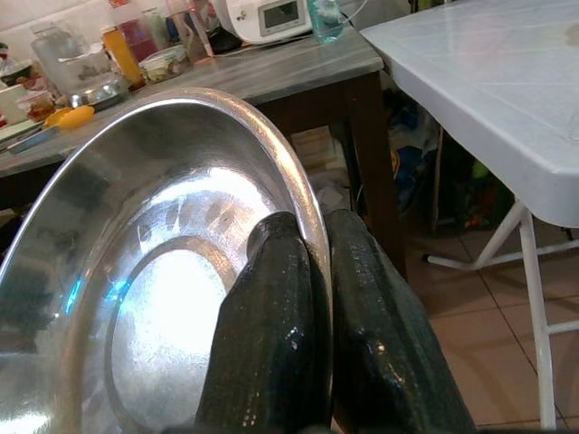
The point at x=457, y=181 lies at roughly 105.4 centimetres from the camera.
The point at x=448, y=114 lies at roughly 38.3 centimetres from the camera.
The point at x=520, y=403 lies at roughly 76.7 centimetres from the camera.
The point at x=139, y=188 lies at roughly 16.6 centimetres from the camera.
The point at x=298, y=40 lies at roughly 90.6 centimetres from the camera.
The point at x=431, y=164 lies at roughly 98.5 centimetres from the camera.
